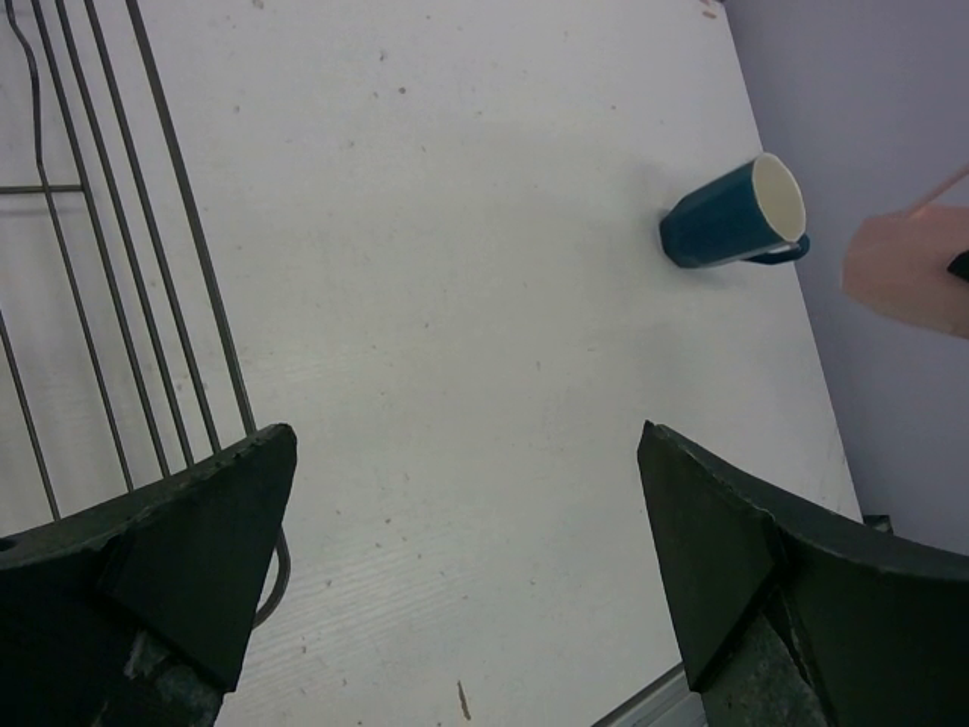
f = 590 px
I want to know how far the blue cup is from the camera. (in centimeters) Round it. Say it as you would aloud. fifty-one centimetres
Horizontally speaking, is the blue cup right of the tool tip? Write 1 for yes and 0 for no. 1
